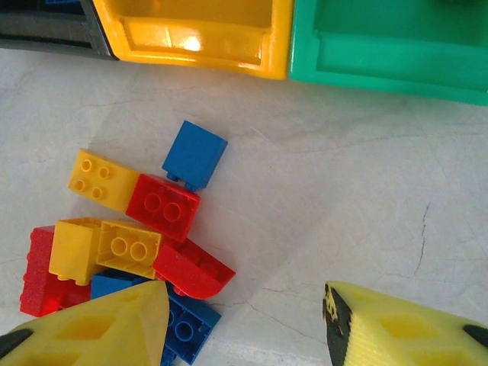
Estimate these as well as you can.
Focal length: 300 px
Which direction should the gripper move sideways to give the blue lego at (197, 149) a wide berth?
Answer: right
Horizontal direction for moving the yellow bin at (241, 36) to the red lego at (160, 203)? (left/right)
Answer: left
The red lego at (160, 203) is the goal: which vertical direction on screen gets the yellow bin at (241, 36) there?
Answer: down
